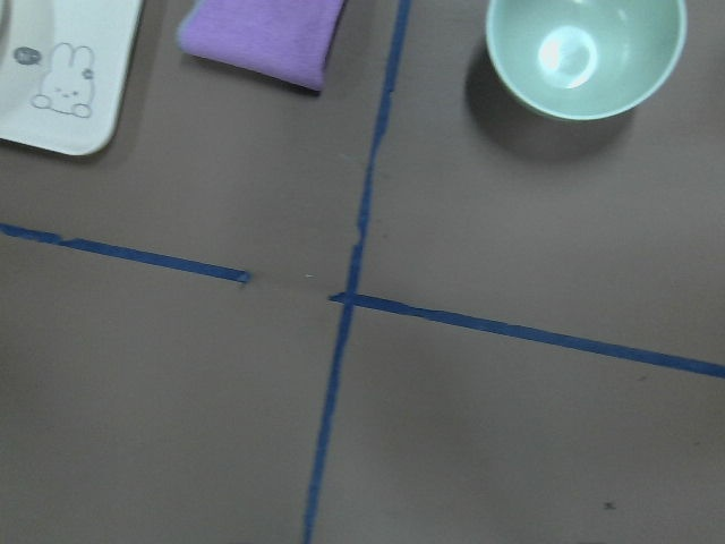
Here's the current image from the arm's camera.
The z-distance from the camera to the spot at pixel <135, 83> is 0.478 m.
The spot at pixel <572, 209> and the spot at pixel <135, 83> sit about 0.402 m from each other.
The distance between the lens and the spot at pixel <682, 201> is 0.422 m.
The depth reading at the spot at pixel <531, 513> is 0.442 m.
